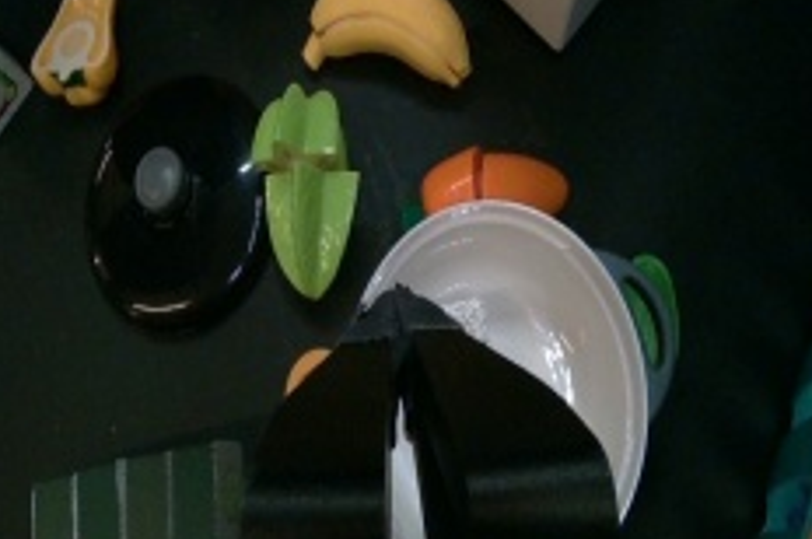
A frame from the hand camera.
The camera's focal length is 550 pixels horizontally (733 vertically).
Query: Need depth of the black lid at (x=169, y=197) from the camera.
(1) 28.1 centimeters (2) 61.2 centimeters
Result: (1)
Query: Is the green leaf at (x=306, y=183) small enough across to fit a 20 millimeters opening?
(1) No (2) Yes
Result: (1)
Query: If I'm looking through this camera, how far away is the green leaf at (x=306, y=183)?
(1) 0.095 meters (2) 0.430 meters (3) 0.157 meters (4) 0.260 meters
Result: (4)
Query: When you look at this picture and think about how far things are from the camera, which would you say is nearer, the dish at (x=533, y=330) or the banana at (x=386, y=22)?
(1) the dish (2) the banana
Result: (1)
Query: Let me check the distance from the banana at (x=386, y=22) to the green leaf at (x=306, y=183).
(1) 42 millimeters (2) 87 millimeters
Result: (2)
